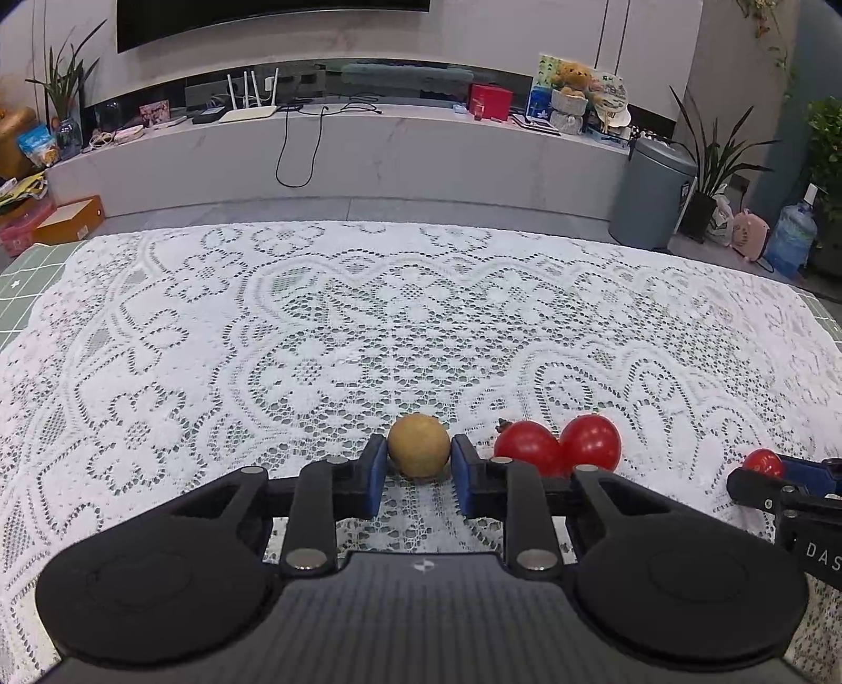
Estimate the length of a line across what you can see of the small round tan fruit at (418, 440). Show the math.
Real size ≈ 2.6 cm
Edges: (418, 413), (418, 477)
Size in the image = 477 − 413 = 64 px
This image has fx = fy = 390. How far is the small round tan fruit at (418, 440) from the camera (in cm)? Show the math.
Depth = focal length × real size / size in the image = 390 × 2.6 / 64 = 15.8 cm
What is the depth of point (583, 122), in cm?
132.4
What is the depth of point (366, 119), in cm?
112.5
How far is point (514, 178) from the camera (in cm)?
130.9
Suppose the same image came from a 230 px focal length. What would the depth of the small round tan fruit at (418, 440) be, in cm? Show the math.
Depth = focal length × real size / size in the image = 230 × 2.6 / 64 = 9.3 cm
